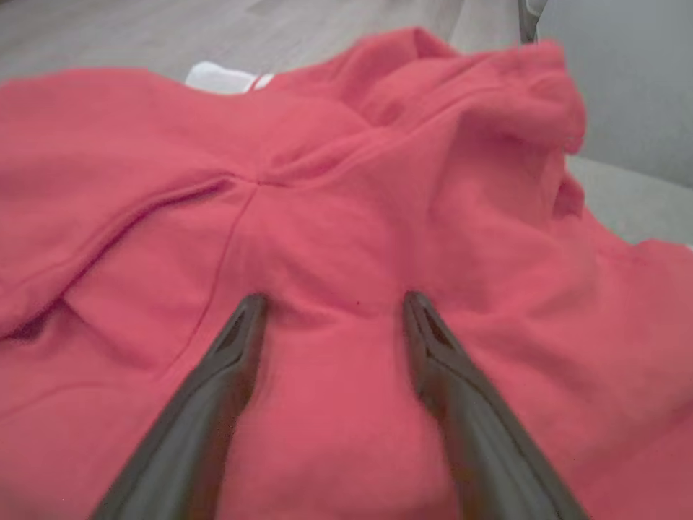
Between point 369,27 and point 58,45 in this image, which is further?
point 369,27

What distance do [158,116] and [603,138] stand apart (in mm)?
593

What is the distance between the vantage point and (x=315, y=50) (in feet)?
3.60

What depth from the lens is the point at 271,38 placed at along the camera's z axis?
111.4 centimetres

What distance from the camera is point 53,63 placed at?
0.89m

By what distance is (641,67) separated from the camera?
504 mm

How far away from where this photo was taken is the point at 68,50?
37.12 inches

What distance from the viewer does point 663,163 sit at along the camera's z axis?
1.313ft

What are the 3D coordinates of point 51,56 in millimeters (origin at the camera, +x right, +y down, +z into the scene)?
(-799, -555, 915)

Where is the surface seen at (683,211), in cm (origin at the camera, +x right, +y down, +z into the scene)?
(19.0, -2.8, 19.9)

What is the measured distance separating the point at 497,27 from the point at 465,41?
0.874ft

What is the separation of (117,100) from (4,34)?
53.59 inches

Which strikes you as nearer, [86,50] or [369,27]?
[86,50]

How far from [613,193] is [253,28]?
125.7cm

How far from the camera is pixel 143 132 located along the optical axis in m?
0.13

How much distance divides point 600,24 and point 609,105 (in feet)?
0.95

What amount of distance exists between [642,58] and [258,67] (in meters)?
0.85

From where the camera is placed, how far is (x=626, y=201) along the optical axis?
0.647ft

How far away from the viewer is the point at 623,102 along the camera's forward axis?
504mm

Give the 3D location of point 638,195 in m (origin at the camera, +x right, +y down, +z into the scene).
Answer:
(0.167, -0.037, 0.204)
